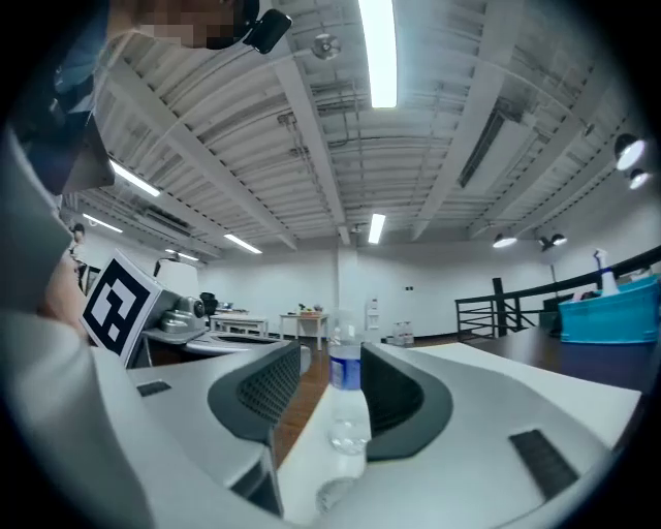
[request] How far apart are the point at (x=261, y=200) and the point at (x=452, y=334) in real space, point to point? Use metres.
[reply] 4.95 m
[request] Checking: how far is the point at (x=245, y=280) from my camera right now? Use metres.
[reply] 4.16 m
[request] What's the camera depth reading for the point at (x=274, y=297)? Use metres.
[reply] 3.93 m
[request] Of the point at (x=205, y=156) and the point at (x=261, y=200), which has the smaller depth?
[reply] the point at (x=205, y=156)
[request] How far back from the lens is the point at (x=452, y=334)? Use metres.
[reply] 2.86 m
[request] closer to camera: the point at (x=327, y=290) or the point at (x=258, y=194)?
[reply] the point at (x=258, y=194)
